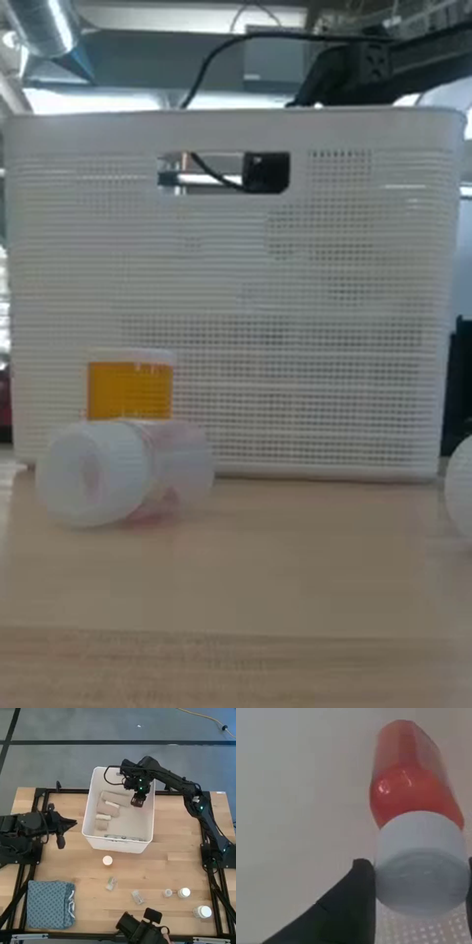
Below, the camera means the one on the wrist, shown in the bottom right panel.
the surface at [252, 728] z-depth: 19 cm
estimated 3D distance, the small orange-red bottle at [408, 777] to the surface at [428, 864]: 3 cm
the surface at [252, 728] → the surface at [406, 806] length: 13 cm
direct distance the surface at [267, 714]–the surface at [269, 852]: 9 cm
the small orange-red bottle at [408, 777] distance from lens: 10 cm
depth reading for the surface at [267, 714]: 19 cm
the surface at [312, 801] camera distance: 21 cm
